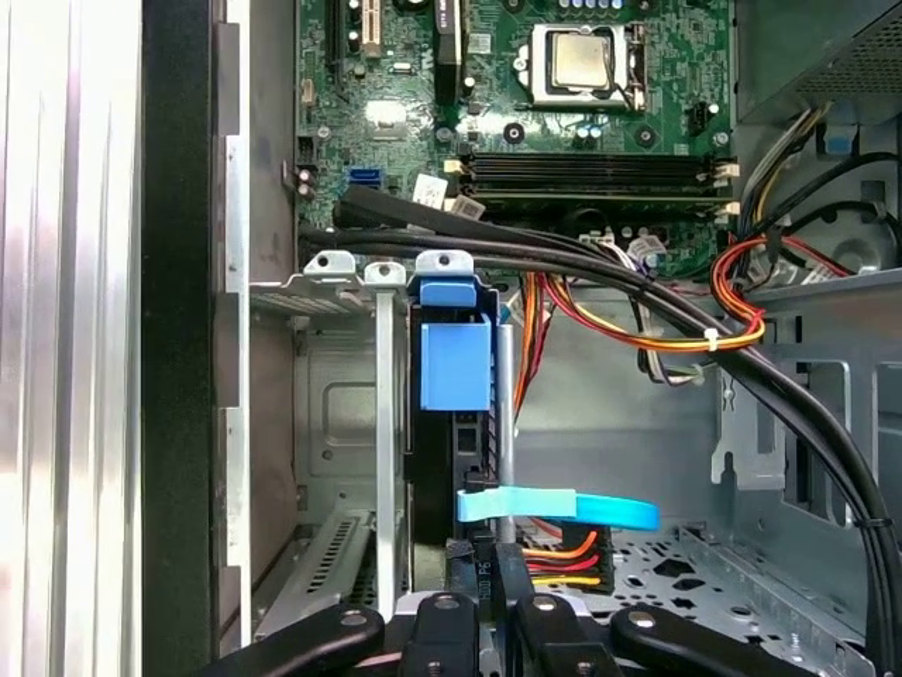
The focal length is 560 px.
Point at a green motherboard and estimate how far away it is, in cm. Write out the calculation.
Location: (374, 126)
Edge pixels: (296, 113), (729, 113)
Size in pixels = 729 − 296 = 433 px
True size ≈ 24.6 cm
Depth = focal length × true size ÷ size in pixels = 560 × 24.6 ÷ 433 = 31.8 cm
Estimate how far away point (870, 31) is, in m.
0.234
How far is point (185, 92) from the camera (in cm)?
14.9
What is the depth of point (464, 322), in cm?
17.3
